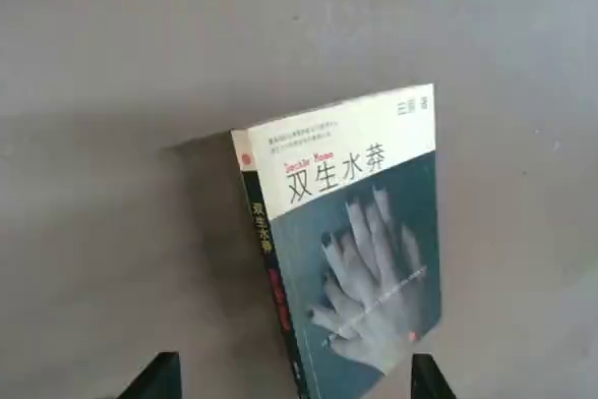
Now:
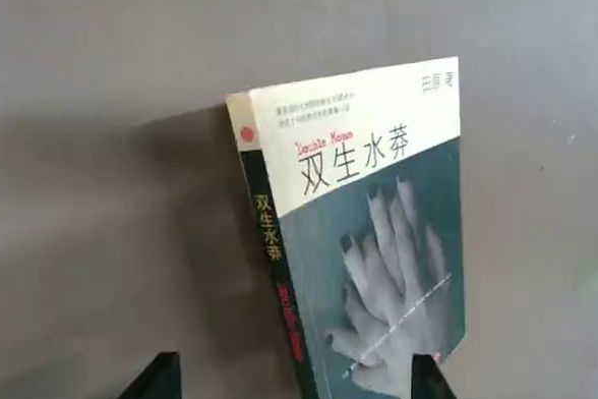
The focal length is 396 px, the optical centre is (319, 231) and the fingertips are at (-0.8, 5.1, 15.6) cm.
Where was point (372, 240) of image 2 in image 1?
[350, 238]
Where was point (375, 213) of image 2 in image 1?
[353, 216]
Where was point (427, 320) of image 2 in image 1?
[402, 304]
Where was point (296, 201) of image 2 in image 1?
[284, 207]
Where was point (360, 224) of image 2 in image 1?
[339, 225]
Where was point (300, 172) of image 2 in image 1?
[288, 185]
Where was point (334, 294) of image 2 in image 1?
[315, 279]
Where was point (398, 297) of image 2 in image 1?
[373, 284]
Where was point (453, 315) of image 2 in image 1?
[428, 301]
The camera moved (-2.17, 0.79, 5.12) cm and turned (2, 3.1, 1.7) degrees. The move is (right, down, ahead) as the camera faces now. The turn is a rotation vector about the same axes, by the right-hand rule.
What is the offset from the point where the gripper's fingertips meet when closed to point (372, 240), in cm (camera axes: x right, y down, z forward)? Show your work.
In image 1: (350, 238)
Lens distortion: small
Without the rotation = (350, 238) rotated by (-2, -3.1, -1.7) degrees = (329, 251)
Shift in x = 329 - 372 = -43 px
Pixels from centre = 329 - 319 = 10 px
Depth = (focal length * move right - pixels from centre * move ahead) / shift = (396 * (-2.17) - 10 * 5.12) / (-43) = (-859.32 - 51.2) / (-43) = -910.52 / (-43) = 21.2 cm
Right of the camera = (x - centre x) * depth / focal length = (372 - 319) * 21.2 / 396 = 2.8 cm
Down from the camera = (y - centre y) * depth / focal length = (240 - 231) * 21.2 / 396 = 0.5 cm
Offset = (right, down, depth) - fingertips = (2.8, 0.5, 21.2) - (-0.8, 5.1, 15.6) = (3.6, -4.6, 5.6) cm
Between the fingers? no
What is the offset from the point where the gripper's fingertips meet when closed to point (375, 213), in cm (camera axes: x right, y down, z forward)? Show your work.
In image 1: (353, 216)
Lens distortion: small
Without the rotation = (353, 216) rotated by (-2, -3.1, -1.7) degrees = (331, 229)
Shift in x = 331 - 375 = -44 px
Pixels from centre = 331 - 319 = 12 px
Depth = (focal length * move right - pixels from centre * move ahead) / shift = (396 * (-2.17) - 12 * 5.12) / (-44) = (-859.32 - 61.44) / (-44) = -920.76 / (-44) = 20.9 cm
Right of the camera = (x - centre x) * depth / focal length = (375 - 319) * 20.9 / 396 = 3.0 cm
Down from the camera = (y - centre y) * depth / focal length = (213 - 231) * 20.9 / 396 = -0.9 cm
Offset = (right, down, depth) - fingertips = (3.0, -0.9, 20.9) - (-0.8, 5.1, 15.6) = (3.8, -6.0, 5.3) cm
Between the fingers? no
